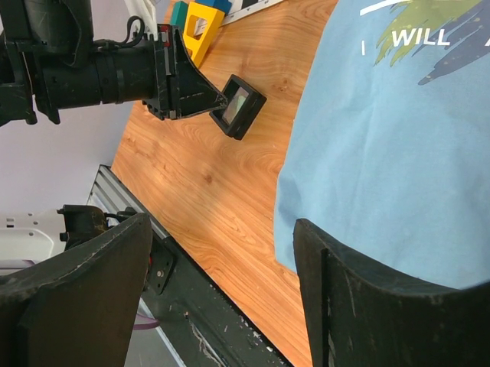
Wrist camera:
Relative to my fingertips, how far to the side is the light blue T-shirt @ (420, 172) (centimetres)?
14.6 right

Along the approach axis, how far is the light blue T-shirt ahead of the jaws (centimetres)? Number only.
8.2

